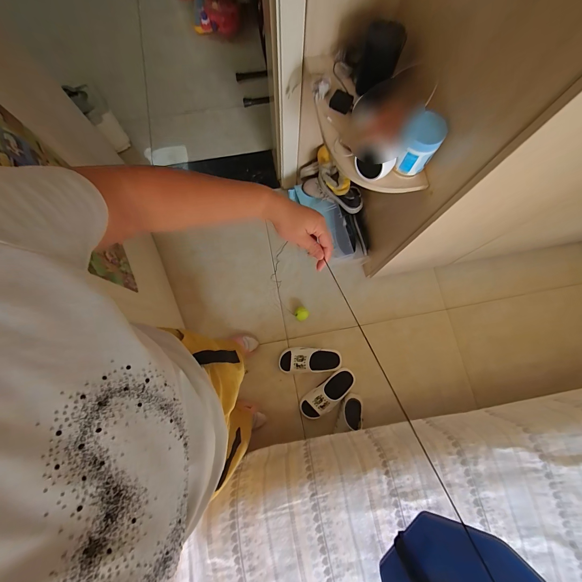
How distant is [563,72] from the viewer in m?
0.405

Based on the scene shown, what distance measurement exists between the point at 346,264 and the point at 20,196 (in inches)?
47.16

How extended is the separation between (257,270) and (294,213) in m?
0.940

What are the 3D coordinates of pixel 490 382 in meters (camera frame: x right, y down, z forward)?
(0.982, 0.448, 1.361)

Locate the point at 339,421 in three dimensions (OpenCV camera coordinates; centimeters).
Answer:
(21.3, 56.8, 120.7)

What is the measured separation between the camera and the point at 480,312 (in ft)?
4.617

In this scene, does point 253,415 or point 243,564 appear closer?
point 243,564

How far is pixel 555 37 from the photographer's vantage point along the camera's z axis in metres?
0.407

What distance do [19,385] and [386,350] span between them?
1.393 meters

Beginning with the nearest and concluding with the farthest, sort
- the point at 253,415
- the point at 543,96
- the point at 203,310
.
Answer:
the point at 543,96 < the point at 253,415 < the point at 203,310

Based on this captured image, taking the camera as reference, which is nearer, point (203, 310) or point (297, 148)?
point (297, 148)

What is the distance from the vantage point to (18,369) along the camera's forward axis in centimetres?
17.5

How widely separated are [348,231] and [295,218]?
93.9 centimetres

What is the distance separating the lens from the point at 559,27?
1.319 feet

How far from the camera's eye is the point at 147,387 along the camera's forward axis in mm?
234

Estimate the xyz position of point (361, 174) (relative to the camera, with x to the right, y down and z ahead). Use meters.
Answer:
(0.193, -0.316, 0.751)

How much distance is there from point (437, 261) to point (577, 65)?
99.8 cm

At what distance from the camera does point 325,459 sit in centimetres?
85.4

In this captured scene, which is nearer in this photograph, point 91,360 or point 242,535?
point 91,360

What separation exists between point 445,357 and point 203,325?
1228 mm

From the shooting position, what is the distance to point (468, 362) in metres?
1.381

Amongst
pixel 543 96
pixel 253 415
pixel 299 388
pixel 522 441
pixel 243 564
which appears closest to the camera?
pixel 543 96

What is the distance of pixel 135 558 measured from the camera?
19.2 centimetres
